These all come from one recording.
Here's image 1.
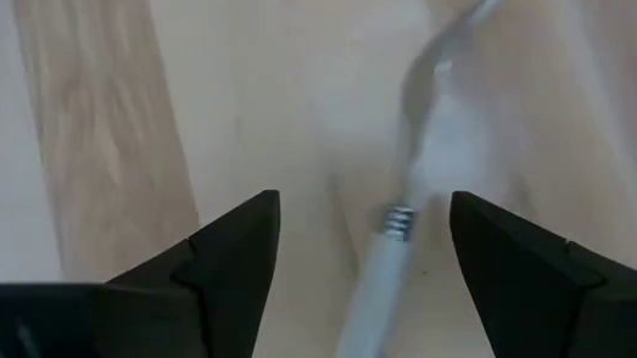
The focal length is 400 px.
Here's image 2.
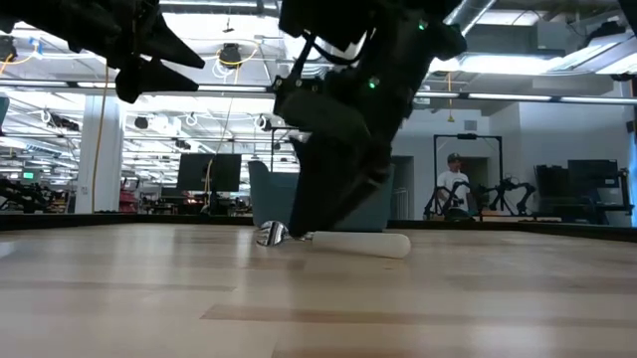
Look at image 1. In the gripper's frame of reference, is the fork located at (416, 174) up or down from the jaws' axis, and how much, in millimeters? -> 3 millimeters up
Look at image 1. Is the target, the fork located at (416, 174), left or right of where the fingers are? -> right
